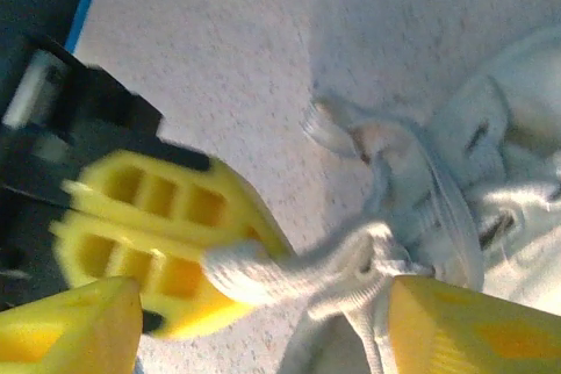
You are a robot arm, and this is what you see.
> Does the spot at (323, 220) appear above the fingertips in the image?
Yep.
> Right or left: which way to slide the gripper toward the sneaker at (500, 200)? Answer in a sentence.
Compared with the jaws, the sneaker at (500, 200) is off to the right.
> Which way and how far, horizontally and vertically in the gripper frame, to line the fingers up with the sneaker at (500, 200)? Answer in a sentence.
To line the gripper up with the sneaker at (500, 200) in its own frame, it should move 0.088 m right and 0.025 m down.
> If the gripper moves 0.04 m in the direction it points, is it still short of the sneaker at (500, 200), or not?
yep
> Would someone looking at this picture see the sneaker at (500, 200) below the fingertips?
Nope.
